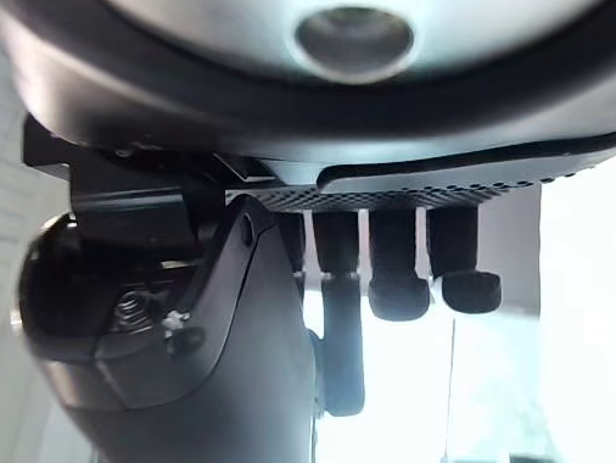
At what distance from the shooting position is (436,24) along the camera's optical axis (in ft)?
0.14

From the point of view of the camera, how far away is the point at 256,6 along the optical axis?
4.1 centimetres

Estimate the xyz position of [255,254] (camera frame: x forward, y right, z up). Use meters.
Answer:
(0.071, -0.010, -0.004)

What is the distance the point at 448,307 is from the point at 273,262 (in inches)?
3.42

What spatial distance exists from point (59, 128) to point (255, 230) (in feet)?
0.11

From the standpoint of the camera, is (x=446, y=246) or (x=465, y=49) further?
(x=446, y=246)

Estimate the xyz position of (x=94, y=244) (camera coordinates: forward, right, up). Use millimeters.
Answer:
(63, -35, -2)

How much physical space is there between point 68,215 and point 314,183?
46mm

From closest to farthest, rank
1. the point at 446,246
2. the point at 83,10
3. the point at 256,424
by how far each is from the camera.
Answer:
1. the point at 83,10
2. the point at 256,424
3. the point at 446,246

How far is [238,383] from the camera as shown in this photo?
0.06 metres

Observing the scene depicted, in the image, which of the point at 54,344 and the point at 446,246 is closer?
the point at 54,344

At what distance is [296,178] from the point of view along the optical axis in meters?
0.08

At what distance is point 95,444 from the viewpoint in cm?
6.3

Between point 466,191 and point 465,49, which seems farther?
point 466,191

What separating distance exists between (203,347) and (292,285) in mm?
36

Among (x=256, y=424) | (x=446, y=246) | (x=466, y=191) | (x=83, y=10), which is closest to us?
(x=83, y=10)

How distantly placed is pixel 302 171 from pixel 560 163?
0.162ft

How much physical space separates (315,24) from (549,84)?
0.03m

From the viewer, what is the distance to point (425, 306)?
137 millimetres

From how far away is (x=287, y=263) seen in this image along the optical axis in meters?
0.09

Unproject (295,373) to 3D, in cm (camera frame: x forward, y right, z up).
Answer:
(8.2, -0.3, -3.2)

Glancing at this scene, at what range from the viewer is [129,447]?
0.191 feet

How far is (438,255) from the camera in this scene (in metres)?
0.14
